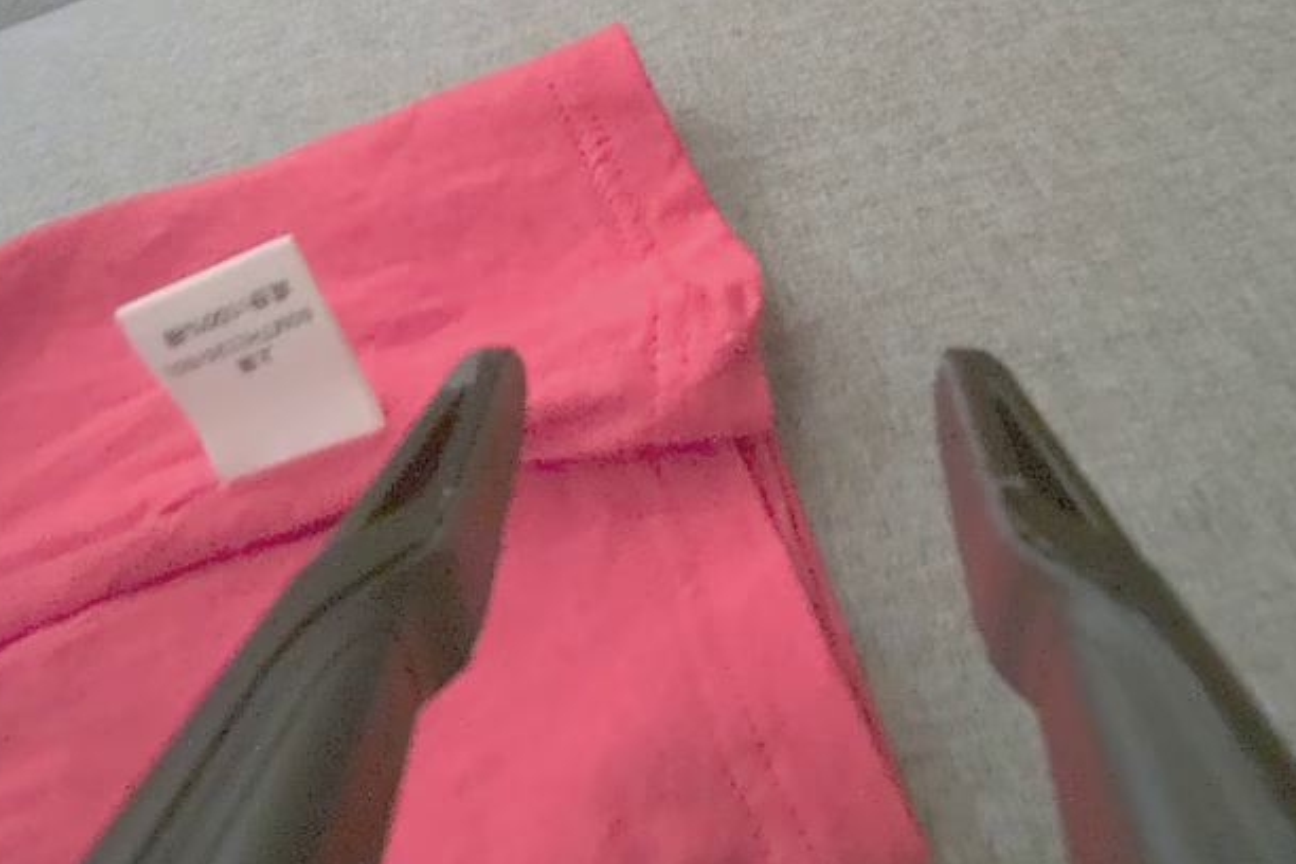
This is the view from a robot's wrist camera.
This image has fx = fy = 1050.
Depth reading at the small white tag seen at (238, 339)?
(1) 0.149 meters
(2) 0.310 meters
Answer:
(1) 0.149 meters
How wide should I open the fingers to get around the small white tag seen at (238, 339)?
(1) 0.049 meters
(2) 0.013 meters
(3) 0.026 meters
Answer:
(3) 0.026 meters
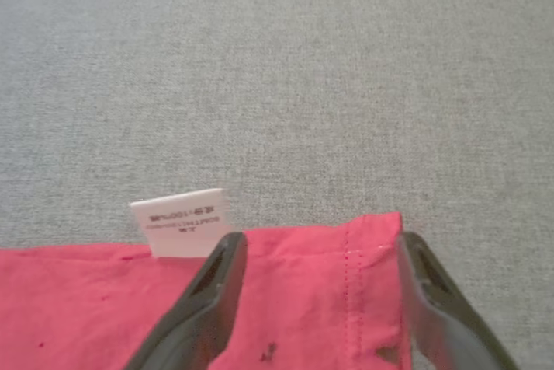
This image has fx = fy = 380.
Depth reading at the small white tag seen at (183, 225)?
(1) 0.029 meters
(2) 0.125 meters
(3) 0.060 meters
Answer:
(2) 0.125 meters
